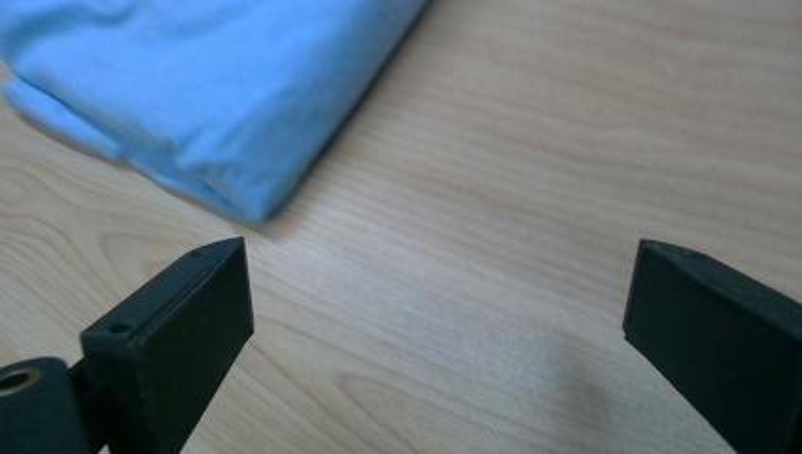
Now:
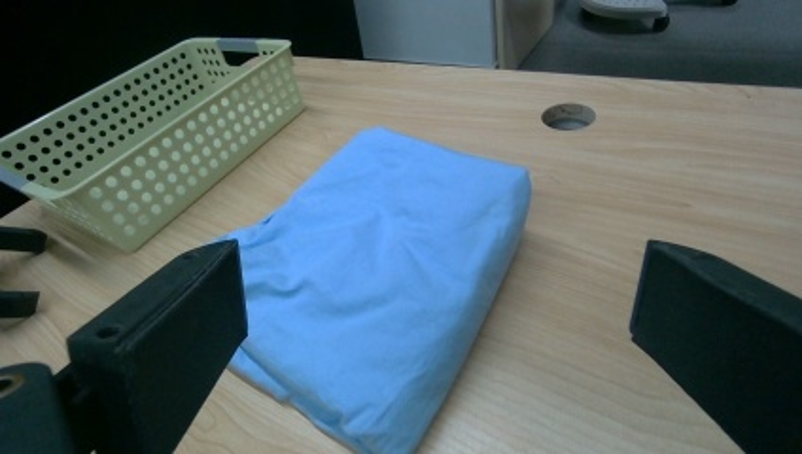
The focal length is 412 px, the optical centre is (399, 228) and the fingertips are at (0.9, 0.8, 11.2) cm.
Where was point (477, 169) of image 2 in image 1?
out of view
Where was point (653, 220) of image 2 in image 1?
out of view
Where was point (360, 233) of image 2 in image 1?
out of view
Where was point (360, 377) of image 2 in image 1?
[201, 98]
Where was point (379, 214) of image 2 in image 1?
out of view
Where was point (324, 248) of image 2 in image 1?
out of view
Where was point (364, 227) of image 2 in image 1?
out of view
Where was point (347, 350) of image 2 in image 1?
[183, 72]
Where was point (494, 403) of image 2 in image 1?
[398, 146]
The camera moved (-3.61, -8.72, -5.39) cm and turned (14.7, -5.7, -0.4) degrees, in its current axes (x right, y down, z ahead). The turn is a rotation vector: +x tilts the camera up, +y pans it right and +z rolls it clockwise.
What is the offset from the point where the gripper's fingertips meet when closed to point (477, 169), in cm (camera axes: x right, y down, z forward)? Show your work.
In image 1: out of view, so can't triangulate
Depth ≈ 28.7 cm
Right of the camera = (x − centre x) × depth / focal length = (477 − 399) × 28.7 / 412 = 5.4 cm
Down from the camera = (y − centre y) × depth / focal length = (169 − 228) × 28.7 / 412 = -4.1 cm
Offset = (right, down, depth) − fingertips = (5.4, -4.1, 28.7) − (0.9, 0.8, 11.2) = (4.5, -4.9, 17.5) cm
Would closing now pinch that exact spot? no
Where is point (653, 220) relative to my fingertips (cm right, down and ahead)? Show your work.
In image 1: out of view, so can't triangulate
Depth ≈ 29.5 cm
Right of the camera ≈ 18.4 cm
Down from the camera ≈ -0.6 cm
Offset = (right, down, depth) − fingertips = (18.4, -0.6, 29.5) − (0.9, 0.8, 11.2) = (17.5, -1.4, 18.3) cm
Would closing now pinch that exact spot? no
